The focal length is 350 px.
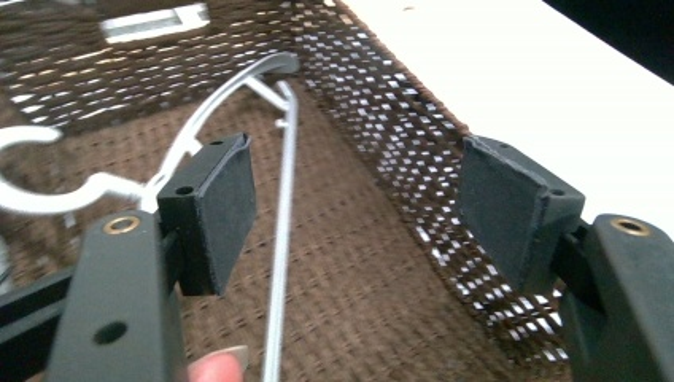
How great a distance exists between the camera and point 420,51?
47.7cm

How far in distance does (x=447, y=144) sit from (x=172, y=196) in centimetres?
19.4

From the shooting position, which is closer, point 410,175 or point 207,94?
point 410,175

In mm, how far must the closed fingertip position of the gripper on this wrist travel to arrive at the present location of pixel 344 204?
202

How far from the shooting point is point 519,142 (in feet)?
1.318

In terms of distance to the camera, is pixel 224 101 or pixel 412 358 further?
pixel 224 101

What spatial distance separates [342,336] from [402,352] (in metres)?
0.045

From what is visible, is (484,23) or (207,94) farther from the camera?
(484,23)

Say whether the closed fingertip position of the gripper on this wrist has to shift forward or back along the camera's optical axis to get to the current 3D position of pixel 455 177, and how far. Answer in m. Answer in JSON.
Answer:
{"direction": "forward", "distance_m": 0.130}

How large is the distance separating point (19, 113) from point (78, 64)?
0.062 metres

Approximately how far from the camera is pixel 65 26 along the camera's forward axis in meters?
0.256

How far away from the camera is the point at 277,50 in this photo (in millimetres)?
375

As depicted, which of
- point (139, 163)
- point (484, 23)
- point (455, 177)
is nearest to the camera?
point (455, 177)

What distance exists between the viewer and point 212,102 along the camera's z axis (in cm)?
34.8

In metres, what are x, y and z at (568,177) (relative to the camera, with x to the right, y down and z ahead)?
(0.257, -0.015, 0.382)

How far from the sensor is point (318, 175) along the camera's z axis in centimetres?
32.2

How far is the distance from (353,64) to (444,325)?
0.734ft

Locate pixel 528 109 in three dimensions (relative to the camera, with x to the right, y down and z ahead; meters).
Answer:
(0.247, -0.106, 0.443)

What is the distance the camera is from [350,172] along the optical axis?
0.331 meters

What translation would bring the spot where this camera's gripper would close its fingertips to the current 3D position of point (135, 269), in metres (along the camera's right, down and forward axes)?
(-0.041, 0.019, -0.046)

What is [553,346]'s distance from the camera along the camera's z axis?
0.215m

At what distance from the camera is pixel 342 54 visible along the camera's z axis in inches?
11.97

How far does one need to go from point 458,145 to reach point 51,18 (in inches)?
11.94

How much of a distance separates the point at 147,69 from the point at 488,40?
0.476 m

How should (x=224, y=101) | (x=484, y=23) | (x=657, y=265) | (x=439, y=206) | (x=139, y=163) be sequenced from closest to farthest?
(x=657, y=265) < (x=439, y=206) < (x=139, y=163) < (x=224, y=101) < (x=484, y=23)

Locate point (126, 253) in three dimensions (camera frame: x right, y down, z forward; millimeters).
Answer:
(-40, 12, 66)

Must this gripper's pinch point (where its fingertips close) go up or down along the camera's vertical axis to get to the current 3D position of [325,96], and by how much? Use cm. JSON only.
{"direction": "up", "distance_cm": 9.5}
